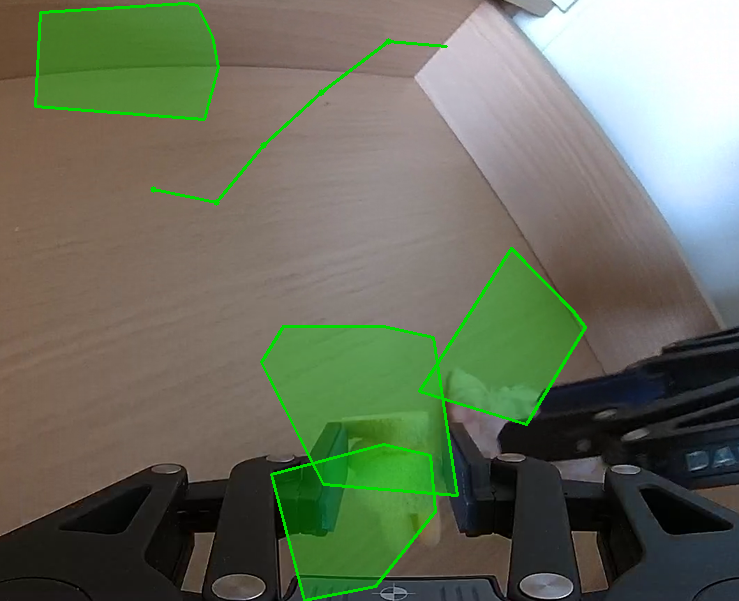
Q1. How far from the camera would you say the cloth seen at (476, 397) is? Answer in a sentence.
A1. The camera sees the cloth seen at (476, 397) at a depth of 261 millimetres.

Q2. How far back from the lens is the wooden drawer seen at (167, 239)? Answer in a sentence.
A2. In camera coordinates, the wooden drawer seen at (167, 239) has a depth of 203 millimetres.

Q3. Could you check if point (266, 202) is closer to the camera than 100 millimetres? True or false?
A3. False

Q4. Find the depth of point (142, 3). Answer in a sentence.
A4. From where the picture was taken, point (142, 3) is about 192 millimetres away.

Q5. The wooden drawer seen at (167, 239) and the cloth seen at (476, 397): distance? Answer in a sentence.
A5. The straight-line distance between the wooden drawer seen at (167, 239) and the cloth seen at (476, 397) is 167 millimetres.

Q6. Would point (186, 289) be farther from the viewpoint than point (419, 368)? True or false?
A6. False

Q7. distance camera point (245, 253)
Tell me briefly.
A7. The z-distance from the camera to point (245, 253) is 224 millimetres.

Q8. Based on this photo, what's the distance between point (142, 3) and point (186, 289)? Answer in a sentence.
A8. Taking depth into account, point (142, 3) and point (186, 289) are 133 millimetres apart.

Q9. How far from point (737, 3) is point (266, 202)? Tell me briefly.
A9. The straight-line distance between point (266, 202) and point (737, 3) is 347 millimetres.

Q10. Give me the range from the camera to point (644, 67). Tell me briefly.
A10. From the lens, point (644, 67) is about 320 millimetres away.

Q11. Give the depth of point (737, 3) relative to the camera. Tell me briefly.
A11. In camera coordinates, point (737, 3) has a depth of 256 millimetres.

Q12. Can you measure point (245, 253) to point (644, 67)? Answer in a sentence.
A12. A string stretched from point (245, 253) to point (644, 67) would measure 312 millimetres.

